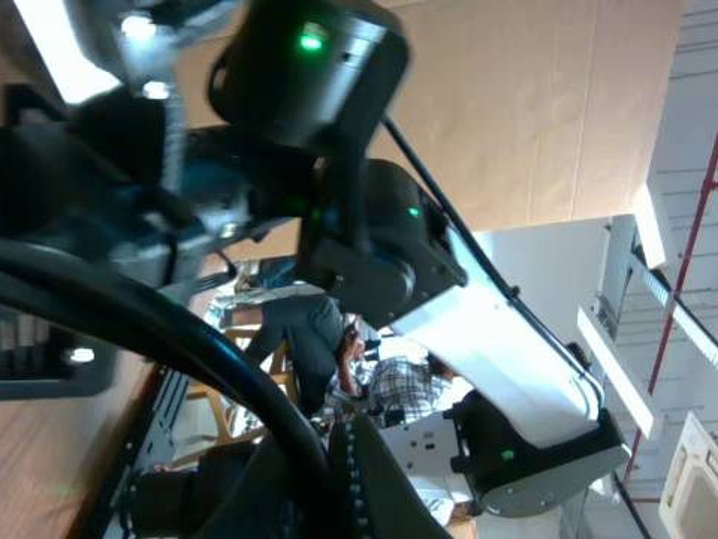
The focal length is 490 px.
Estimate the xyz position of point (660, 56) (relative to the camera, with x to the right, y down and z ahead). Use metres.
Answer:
(0.461, -0.327, 0.774)

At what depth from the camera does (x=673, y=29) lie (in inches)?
29.62

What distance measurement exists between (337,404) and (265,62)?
74.44 inches

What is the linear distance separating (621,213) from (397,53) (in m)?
0.850

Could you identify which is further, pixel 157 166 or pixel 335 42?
pixel 335 42

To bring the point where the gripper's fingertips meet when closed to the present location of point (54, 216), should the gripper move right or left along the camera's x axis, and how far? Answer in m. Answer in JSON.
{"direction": "left", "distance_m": 0.083}

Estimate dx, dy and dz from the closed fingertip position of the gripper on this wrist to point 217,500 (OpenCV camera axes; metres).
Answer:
(-0.122, 0.177, 0.339)

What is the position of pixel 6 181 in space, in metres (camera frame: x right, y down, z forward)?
(-0.118, -0.029, 0.154)

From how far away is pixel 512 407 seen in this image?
0.339 meters

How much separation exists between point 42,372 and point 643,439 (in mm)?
4825

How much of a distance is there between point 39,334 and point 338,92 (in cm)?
13.9

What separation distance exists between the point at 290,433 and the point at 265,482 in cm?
1.3

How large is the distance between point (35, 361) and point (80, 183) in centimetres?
5.6

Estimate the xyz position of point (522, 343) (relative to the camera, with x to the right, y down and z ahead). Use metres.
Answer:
(0.101, 0.046, 0.310)

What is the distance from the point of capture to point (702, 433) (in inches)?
108.68

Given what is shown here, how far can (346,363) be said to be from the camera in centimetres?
204.9

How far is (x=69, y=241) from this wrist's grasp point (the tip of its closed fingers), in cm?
9.2

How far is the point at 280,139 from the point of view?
206mm

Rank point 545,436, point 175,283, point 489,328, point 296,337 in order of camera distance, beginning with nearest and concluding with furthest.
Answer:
point 175,283, point 489,328, point 545,436, point 296,337

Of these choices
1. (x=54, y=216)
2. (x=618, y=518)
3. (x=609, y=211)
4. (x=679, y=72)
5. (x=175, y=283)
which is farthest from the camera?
(x=618, y=518)

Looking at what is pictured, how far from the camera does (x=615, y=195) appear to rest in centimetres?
89.7

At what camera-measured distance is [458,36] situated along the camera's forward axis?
0.757m

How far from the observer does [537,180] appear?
88.3cm

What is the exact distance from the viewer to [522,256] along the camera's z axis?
3921 millimetres

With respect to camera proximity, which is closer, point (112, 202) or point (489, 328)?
point (112, 202)

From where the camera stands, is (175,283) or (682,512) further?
(682,512)

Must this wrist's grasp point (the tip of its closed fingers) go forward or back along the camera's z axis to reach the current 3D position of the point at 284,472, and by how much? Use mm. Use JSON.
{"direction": "back", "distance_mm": 23}
